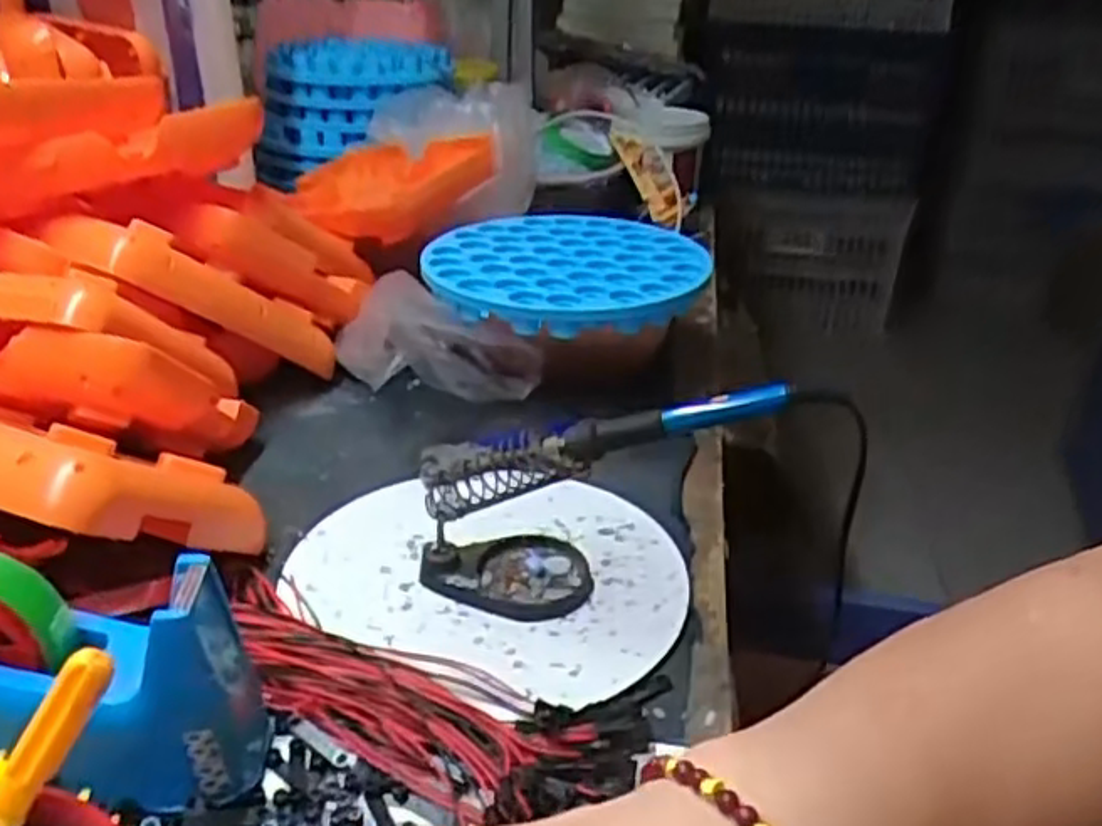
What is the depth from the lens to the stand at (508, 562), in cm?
54.3
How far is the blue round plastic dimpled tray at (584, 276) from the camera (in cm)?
77.0
